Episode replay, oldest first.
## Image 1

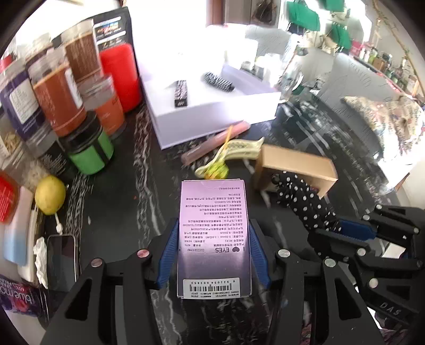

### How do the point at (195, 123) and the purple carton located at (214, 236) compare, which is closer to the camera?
The purple carton located at (214, 236).

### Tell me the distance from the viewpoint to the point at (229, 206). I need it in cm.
Roughly 11.6 centimeters.

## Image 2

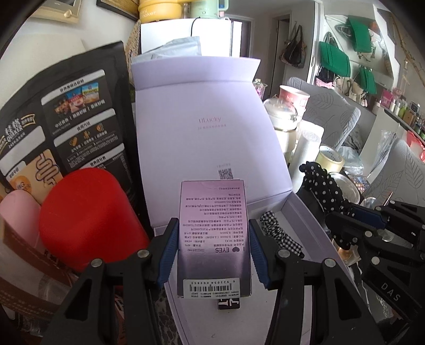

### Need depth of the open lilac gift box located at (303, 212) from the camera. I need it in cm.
Roughly 22.3 centimeters.

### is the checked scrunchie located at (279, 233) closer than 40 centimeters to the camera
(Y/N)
Y.

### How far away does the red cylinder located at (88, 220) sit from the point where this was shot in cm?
Roughly 9.2 centimeters.

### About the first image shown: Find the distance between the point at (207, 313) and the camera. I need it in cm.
Roughly 11.7 centimeters.

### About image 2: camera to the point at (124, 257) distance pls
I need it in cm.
Roughly 12.0 centimeters.

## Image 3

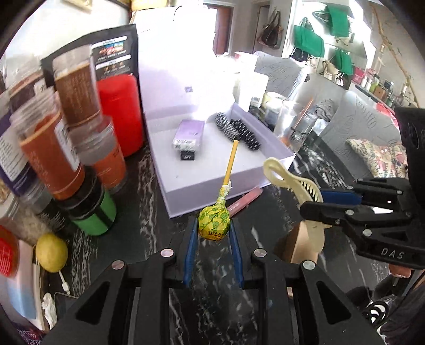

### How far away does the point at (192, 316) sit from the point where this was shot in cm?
Roughly 13.8 centimeters.

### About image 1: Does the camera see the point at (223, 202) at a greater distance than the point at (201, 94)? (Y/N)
N.

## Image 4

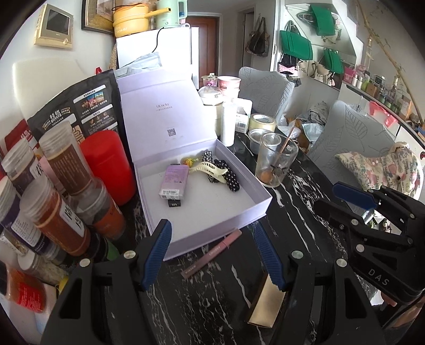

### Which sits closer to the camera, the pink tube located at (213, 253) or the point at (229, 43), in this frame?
The pink tube located at (213, 253).

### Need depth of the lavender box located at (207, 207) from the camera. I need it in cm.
Roughly 33.0 centimeters.

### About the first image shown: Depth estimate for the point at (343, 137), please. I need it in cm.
Roughly 27.7 centimeters.

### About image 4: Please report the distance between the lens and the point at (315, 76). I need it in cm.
Roughly 160.4 centimeters.

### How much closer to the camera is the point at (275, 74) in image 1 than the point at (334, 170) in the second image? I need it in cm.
6.4 centimeters.

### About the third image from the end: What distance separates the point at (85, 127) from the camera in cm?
Roughly 14.0 centimeters.

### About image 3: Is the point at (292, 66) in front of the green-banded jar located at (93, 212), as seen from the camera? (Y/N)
N.

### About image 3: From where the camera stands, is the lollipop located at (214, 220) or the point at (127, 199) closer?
The lollipop located at (214, 220).

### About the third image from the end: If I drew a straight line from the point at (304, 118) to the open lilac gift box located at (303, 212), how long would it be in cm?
Roughly 56.3 centimeters.

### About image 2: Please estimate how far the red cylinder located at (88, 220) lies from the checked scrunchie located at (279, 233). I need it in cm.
Roughly 23.4 centimeters.

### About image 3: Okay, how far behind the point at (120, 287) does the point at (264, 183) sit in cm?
Roughly 22.1 centimeters.

